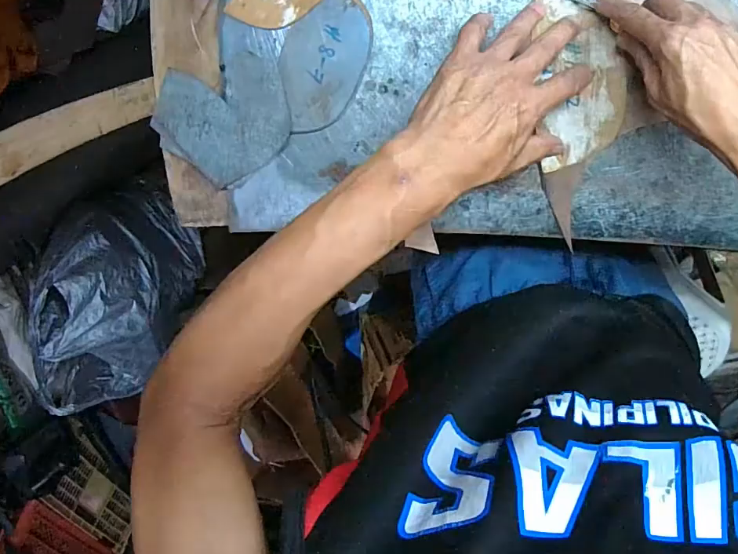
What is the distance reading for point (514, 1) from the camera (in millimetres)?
322

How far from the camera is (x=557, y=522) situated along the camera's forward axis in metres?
0.201

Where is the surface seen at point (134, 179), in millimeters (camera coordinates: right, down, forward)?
(-626, -246, 1135)

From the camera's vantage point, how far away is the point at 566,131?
0.356m

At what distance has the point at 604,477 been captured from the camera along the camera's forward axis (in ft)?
0.707

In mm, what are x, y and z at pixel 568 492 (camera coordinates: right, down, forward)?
(97, 112, 215)

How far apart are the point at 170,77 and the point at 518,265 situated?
40.8cm

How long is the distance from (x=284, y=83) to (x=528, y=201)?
0.235 meters

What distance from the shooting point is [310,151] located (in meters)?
0.420

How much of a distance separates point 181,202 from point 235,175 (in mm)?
87

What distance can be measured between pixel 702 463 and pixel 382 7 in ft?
1.293

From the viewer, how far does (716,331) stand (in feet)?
2.311

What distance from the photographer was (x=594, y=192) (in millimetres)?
372

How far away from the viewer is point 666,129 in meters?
0.330

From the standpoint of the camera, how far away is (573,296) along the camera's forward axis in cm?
39.5

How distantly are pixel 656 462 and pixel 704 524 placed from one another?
47 mm

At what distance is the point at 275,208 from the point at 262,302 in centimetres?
18.1

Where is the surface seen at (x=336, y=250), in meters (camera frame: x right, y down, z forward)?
(-0.020, -0.016, 0.290)
